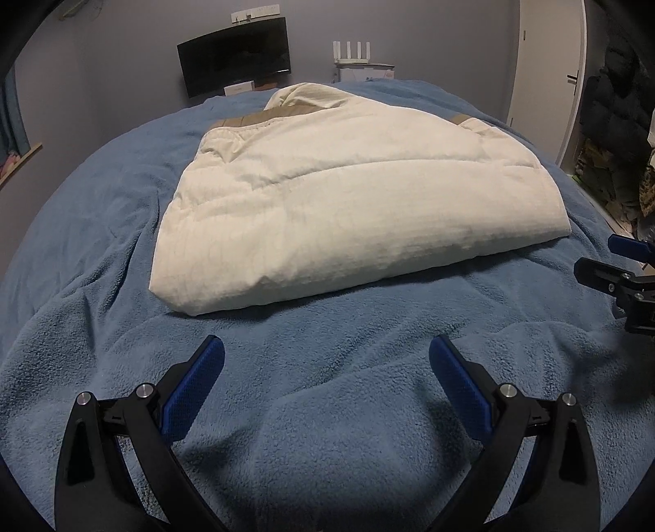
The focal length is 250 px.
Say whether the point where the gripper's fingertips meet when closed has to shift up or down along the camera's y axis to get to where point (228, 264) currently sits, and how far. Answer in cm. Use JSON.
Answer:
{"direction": "up", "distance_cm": 3.7}

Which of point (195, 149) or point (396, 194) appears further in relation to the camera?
point (195, 149)

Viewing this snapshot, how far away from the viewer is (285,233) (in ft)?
0.658

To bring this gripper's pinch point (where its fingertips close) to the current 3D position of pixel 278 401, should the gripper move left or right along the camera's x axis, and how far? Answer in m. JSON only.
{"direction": "left", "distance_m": 0.032}

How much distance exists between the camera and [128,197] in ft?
1.143

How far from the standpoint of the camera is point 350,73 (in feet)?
4.093

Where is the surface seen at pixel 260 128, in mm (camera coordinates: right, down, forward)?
(-99, -203, 319)

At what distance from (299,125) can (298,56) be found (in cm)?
145.0

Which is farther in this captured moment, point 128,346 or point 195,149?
point 195,149

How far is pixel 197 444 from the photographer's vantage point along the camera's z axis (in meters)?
0.119

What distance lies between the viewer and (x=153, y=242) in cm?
26.6

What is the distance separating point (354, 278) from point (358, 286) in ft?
0.047

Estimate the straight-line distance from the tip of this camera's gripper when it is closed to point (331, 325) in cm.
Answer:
5.7

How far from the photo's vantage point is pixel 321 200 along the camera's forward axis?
21.0cm

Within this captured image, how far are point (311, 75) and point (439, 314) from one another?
171.2cm

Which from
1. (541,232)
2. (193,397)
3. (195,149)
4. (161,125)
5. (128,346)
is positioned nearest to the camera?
(193,397)

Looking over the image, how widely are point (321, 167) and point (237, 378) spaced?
0.202m

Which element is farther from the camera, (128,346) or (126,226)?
(126,226)

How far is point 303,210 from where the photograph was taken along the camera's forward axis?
0.209 metres

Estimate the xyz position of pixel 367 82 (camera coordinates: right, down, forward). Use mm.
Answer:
(150, -689, 742)

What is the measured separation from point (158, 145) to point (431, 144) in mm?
674

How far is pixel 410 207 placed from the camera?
0.656 feet

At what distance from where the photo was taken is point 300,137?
0.901 ft

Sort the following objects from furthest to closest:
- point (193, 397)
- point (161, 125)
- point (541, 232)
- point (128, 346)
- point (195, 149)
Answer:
point (161, 125)
point (195, 149)
point (541, 232)
point (128, 346)
point (193, 397)

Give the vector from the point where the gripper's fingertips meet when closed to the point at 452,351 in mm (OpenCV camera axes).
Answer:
(53, 1, -37)

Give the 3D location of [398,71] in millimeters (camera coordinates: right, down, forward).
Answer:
(501, -1381, 1323)

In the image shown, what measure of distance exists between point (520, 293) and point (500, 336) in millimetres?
74
